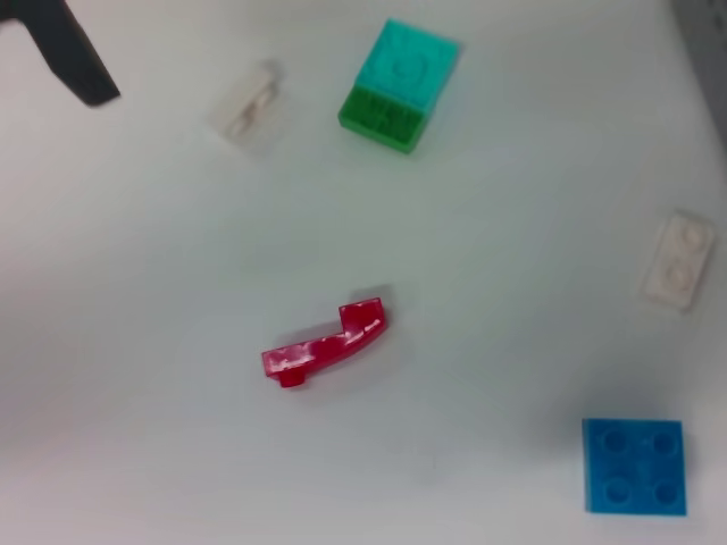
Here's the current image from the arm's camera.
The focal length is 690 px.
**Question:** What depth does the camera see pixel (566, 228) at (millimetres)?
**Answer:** 267 millimetres

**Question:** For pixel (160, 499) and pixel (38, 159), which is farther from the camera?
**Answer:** pixel (38, 159)

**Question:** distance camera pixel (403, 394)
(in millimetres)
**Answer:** 257 millimetres

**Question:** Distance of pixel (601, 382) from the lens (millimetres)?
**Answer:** 251 millimetres

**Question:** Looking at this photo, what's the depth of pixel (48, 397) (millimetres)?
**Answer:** 270 millimetres

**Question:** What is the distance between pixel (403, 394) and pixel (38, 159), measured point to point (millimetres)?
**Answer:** 187 millimetres

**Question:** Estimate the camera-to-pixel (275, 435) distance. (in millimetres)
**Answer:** 258 millimetres

